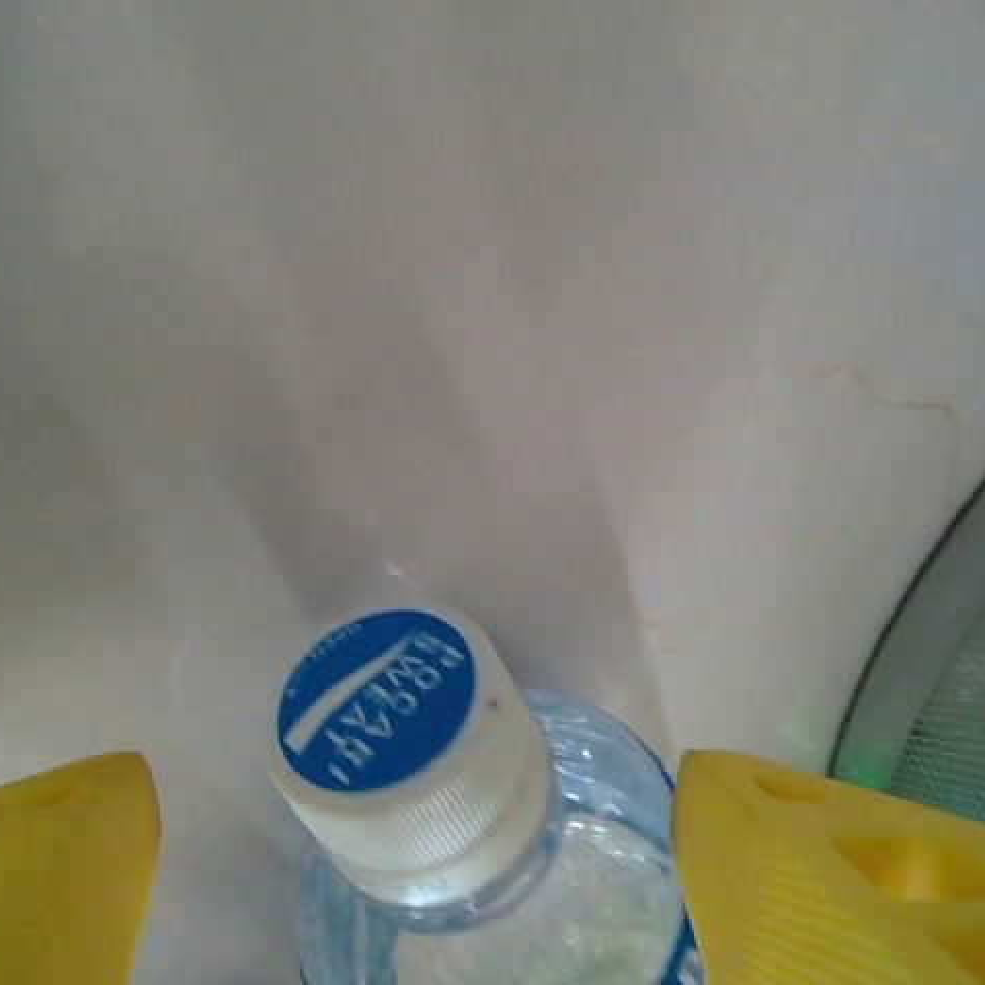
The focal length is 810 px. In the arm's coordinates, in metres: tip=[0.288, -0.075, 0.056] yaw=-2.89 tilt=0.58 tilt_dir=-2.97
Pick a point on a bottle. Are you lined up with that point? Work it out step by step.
Bottle: pixel (487, 819)
Going straight down, the gripper lands at: (412, 791)
Offset right in the picture ≈ 0.004 m
Offset up in the picture ≈ 0.001 m
Picture right, in the arm's axes = (cos(yaw), sin(yaw)) = (cos(-2.89), sin(-2.89)) = (-0.969, -0.249)
Picture up, in the arm's axes = (-sin(yaw), cos(yaw)) = (0.249, -0.969)
Move = offset right × picture right + offset up × picture up = 0.004 × (-0.969, -0.249) + 0.001 × (0.249, -0.969) = (-0.004, -0.002) m
New position = tip + move = (0.288, -0.075) + (-0.004, -0.002) = (0.284, -0.077) m
Length of the move = √((-0.004)² + (-0.002)²) = 0.004 m
Lined up (within 0.02 m)? 0.004 < 0.02, so yes
